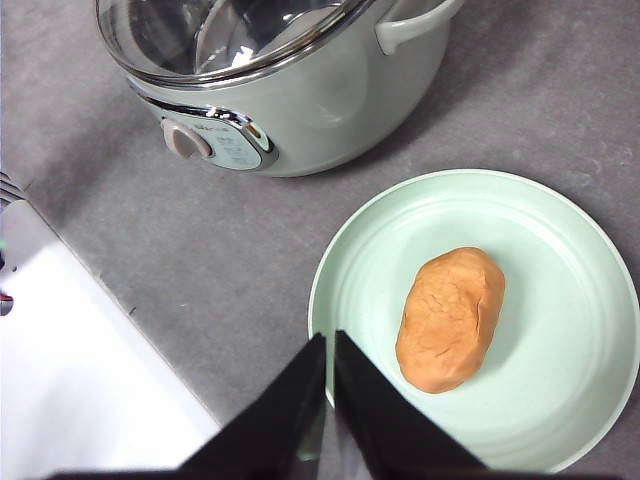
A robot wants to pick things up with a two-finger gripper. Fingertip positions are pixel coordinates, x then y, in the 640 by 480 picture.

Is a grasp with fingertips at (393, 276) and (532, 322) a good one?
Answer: Yes

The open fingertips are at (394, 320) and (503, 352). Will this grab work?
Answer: Yes

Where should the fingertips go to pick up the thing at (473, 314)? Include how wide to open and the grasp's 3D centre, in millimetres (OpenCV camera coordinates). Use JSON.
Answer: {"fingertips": [[393, 302], [512, 341]], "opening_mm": 76, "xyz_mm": [77, 52, 288]}

